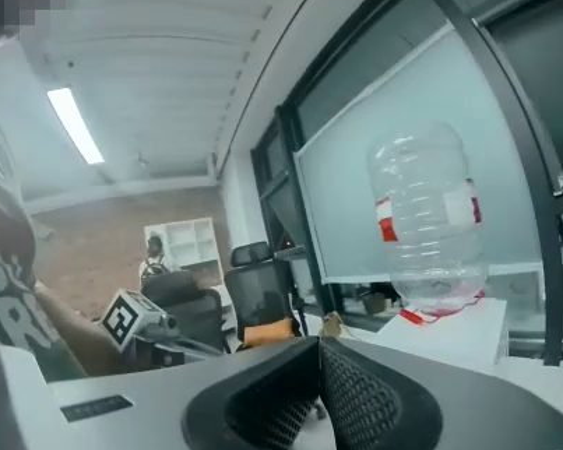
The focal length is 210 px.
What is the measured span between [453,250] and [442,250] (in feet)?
0.076

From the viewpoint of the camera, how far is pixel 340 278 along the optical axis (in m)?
1.657

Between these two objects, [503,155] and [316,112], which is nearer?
[503,155]

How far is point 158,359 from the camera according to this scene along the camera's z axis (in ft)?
0.783

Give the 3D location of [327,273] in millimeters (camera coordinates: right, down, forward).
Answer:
(401, 431, 1818)

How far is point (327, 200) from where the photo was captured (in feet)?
5.445

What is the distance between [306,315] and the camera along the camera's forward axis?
7.026ft

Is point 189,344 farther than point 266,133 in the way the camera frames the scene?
No

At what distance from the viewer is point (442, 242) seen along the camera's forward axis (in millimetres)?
336

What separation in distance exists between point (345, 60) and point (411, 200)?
5.044 ft

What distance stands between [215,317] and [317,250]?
1.077 metres

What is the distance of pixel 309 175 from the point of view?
1.843m

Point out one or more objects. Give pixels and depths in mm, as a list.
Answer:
- bottle (428, 217): 348 mm

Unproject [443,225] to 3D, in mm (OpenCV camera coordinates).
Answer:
(310, 0, 333)

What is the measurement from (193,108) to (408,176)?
2500mm

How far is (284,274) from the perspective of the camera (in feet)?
5.368

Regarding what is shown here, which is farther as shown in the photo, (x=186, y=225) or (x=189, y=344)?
(x=186, y=225)

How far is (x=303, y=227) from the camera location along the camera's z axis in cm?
190.9
